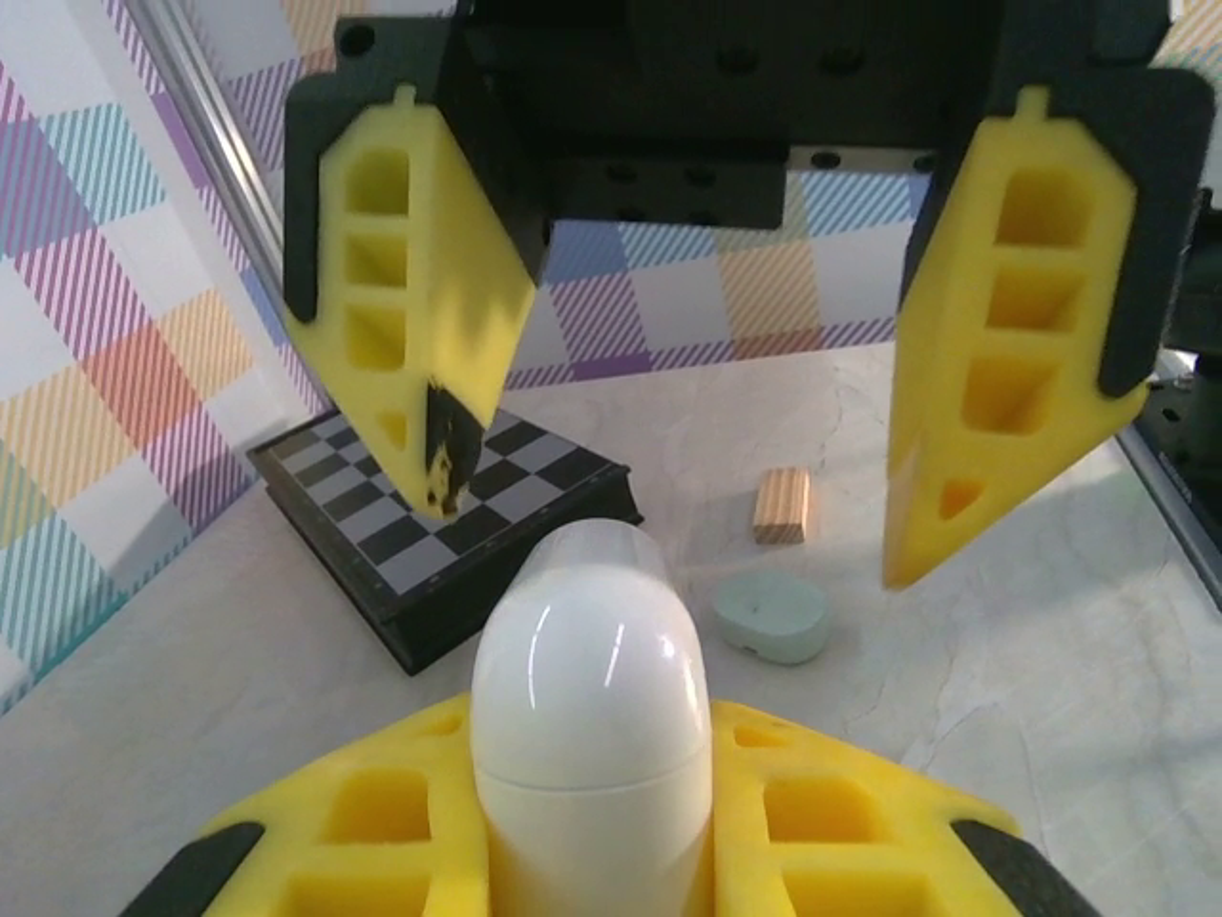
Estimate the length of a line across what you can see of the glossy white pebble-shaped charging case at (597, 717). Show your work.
True size ≈ 2.0 cm
Endpoints: (470, 717), (709, 717)
Size in pixels = 709 - 470 = 239 px
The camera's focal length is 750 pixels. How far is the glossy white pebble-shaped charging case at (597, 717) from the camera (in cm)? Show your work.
Distance = focal length * true size / size in pixels = 750 * 2.0 / 239 = 6.3 cm
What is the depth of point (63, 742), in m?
0.462
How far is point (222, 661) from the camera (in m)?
0.490
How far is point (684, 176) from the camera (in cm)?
15.0
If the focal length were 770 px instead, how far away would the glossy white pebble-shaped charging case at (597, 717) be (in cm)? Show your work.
Distance = focal length * true size / size in pixels = 770 * 2.0 / 239 = 6.4 cm
